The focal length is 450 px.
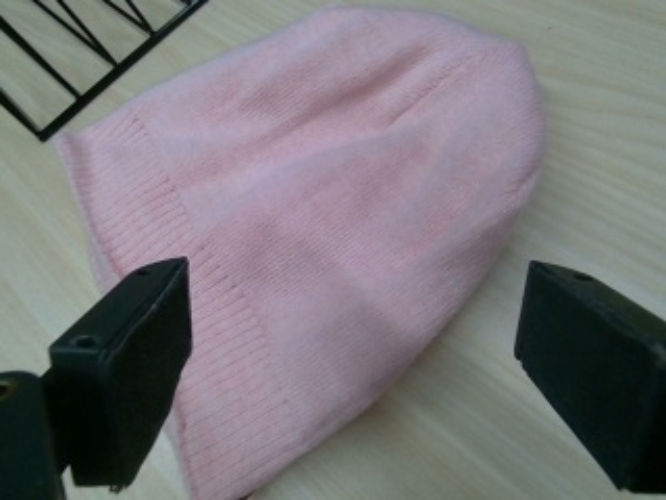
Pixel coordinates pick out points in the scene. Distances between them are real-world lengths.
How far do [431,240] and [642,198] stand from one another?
0.101m

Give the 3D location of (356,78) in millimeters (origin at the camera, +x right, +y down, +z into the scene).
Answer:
(10, -77, 202)

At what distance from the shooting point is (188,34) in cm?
28.0

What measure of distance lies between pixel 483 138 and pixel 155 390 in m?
0.149

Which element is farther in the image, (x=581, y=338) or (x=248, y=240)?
(x=248, y=240)

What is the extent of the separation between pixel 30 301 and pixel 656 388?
10.03 inches

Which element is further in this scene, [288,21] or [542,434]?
[288,21]

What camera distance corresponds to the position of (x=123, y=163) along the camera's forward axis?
21.0 centimetres

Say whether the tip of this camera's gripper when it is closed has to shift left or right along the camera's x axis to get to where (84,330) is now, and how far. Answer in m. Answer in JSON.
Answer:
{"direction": "left", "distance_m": 0.041}

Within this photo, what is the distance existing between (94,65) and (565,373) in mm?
312

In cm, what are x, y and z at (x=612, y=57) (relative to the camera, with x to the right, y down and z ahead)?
(13.6, -9.4, 22.6)

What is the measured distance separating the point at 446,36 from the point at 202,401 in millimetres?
180

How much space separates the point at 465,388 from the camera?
7.03 inches

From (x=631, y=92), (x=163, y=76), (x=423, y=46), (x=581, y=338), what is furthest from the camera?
(x=163, y=76)

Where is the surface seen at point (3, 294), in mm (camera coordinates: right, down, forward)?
(-173, 23, 227)

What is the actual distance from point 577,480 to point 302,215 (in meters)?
0.138

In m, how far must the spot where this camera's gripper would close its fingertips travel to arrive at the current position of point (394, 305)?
0.054

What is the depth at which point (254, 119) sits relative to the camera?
0.212 metres

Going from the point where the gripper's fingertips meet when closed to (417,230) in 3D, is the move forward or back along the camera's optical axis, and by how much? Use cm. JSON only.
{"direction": "forward", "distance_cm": 5.9}

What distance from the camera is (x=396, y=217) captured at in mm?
179

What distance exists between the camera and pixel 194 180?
0.668 ft

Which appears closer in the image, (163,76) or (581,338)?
(581,338)

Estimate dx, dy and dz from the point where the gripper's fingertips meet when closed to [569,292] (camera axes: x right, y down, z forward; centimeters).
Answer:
(4.0, 0.1, -2.9)

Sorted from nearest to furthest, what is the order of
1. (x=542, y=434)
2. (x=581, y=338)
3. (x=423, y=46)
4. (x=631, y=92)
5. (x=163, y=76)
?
(x=581, y=338) → (x=542, y=434) → (x=423, y=46) → (x=631, y=92) → (x=163, y=76)

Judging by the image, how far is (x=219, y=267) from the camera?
7.40 inches

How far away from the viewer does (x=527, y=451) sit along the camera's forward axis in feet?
0.550

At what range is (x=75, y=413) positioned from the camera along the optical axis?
0.063m
